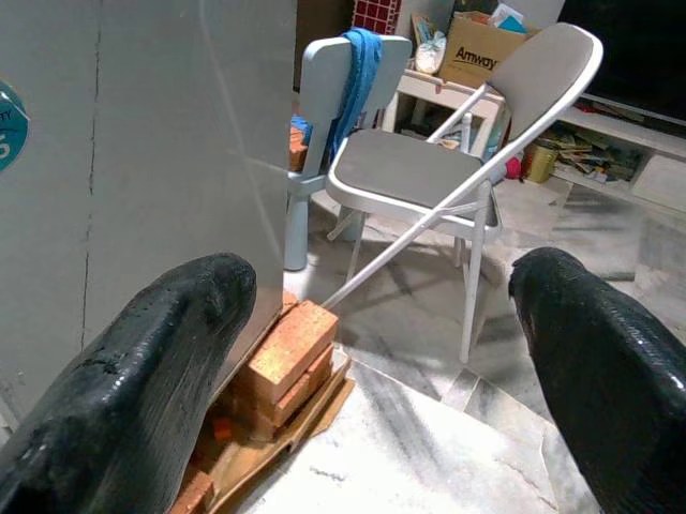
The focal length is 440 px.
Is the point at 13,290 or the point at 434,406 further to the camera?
the point at 434,406

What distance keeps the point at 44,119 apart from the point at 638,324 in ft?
1.13

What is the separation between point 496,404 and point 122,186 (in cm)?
93.7

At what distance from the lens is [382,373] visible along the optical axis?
1030 mm

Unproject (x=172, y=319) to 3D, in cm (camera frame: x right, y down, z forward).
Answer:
(-2.7, 1.1, 6.8)

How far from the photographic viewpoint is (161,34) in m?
0.35

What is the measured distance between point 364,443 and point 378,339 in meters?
0.28

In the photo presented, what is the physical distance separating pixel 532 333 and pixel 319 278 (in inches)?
46.32

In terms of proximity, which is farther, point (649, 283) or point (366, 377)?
point (649, 283)

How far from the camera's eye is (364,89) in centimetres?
103.0

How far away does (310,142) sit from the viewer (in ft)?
3.55

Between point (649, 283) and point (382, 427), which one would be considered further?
point (649, 283)

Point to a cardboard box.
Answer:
[481,53]

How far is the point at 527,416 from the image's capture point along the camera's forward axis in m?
0.99

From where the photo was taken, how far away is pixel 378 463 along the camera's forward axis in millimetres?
860

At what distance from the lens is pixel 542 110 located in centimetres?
73.7

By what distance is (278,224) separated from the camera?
72.0cm

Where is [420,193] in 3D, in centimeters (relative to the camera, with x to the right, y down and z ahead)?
(16.5, -12.1, 90.7)
